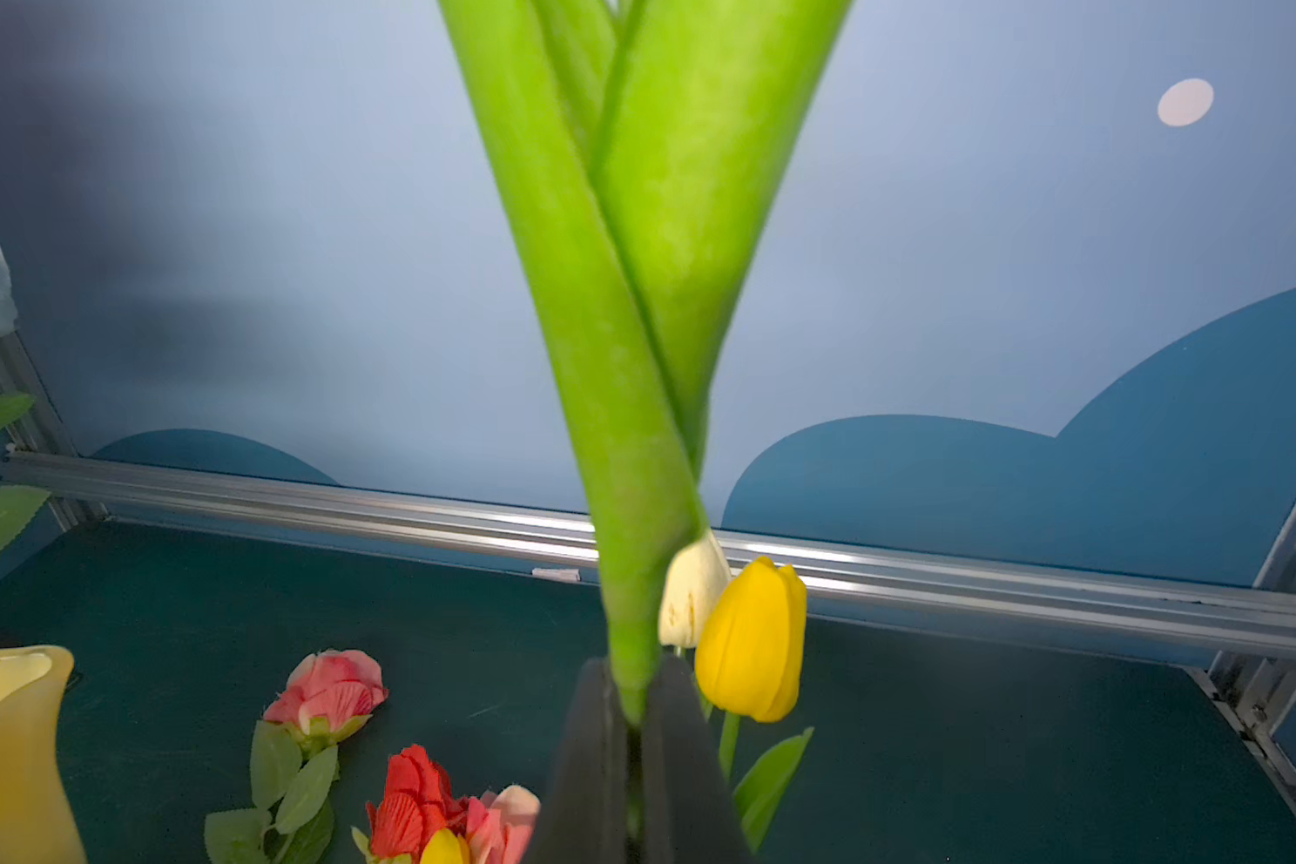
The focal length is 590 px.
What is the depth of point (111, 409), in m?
0.663
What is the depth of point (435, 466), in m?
0.588
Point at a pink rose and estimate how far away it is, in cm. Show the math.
Pixel: (333, 695)
Edge pixels: (295, 670), (361, 725)
Apparent size = √((361 - 295)² + (725 - 670)²) = 86 px
True size ≈ 6.8 cm
Distance = focal length · true size / apparent size = 590 · 6.8 / 86 = 46.7 cm
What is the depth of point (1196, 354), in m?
0.376
